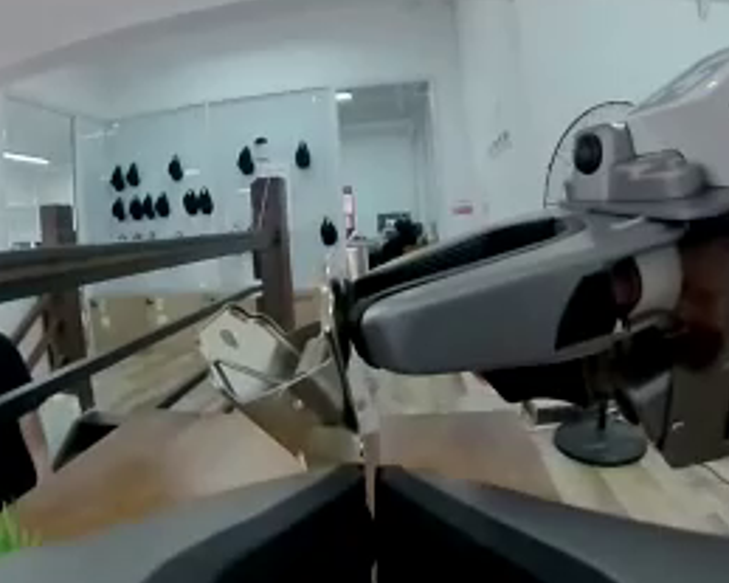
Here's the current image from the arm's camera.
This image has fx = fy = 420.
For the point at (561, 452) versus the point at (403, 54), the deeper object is the point at (403, 54).
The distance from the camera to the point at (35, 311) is 2.0 m.
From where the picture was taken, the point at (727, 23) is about 1.5 m away.
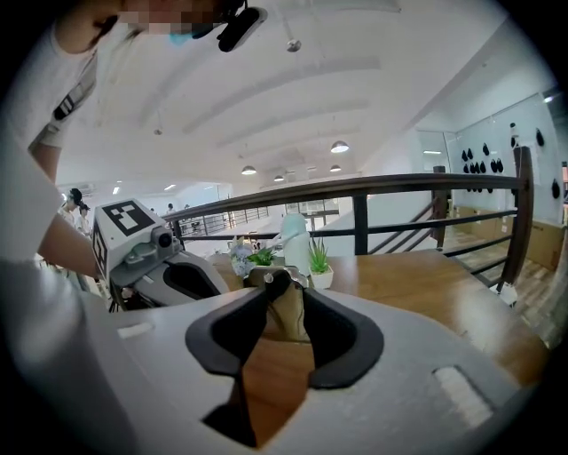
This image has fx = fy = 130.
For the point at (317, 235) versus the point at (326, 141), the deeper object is the point at (326, 141).
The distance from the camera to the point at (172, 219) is 1.0 m.
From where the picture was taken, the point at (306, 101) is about 2.7 m away.
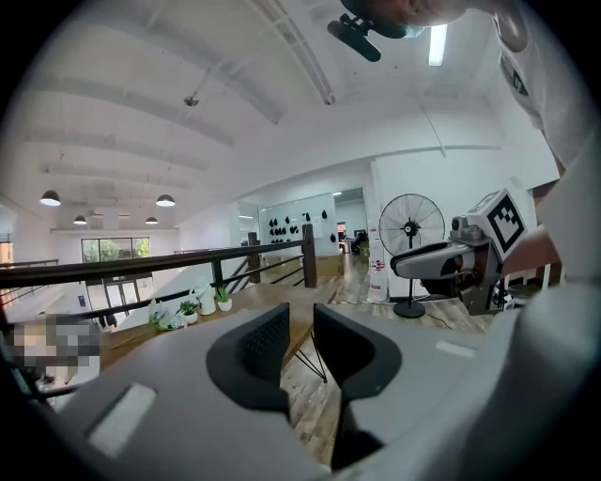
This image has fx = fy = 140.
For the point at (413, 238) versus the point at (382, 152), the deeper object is the point at (382, 152).
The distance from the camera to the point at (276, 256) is 4.6 m.
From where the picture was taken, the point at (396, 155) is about 1.6 m away.
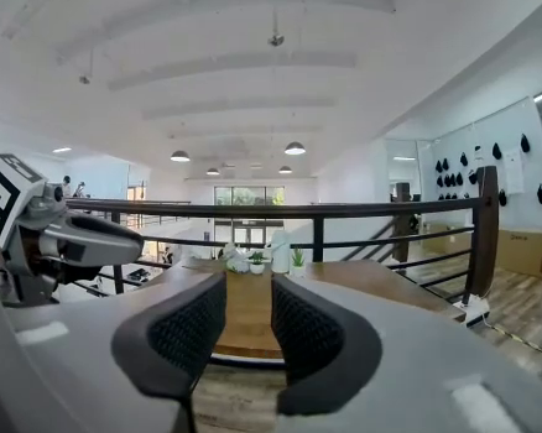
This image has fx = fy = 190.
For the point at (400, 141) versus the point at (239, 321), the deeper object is the point at (400, 141).
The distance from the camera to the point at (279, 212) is 1.1 m.
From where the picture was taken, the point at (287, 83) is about 3.3 m away.
